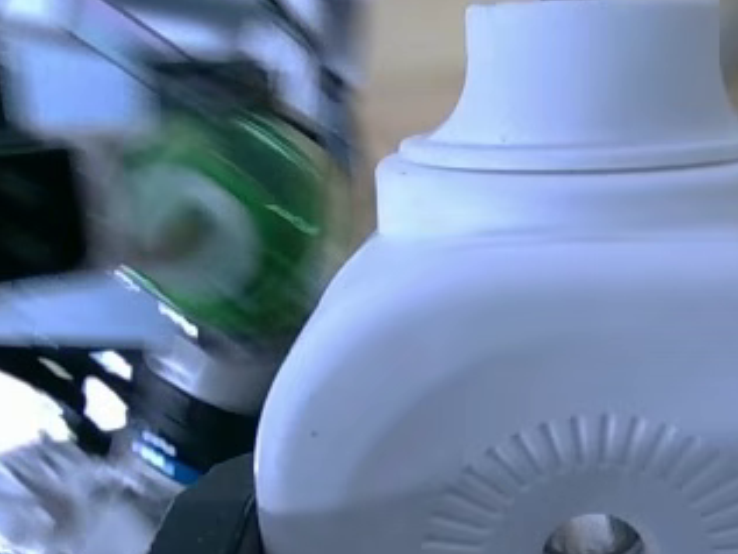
**Question:** How far into the scene is the spot at x=557, y=313, counting from the camera? Measure in centimeters.
**Answer:** 6.7

**Question:** camera to the spot at x=366, y=361 distance pls
Measure in centimeters.
**Answer:** 7.0

**Question:** Any idea how far the spot at x=476, y=455 is from the spot at x=341, y=508? Measure in centimeters.
**Answer:** 1.2

**Question:** How far is the spot at x=497, y=54 from where the picture was taken? Measure in centimeters.
**Answer:** 7.3

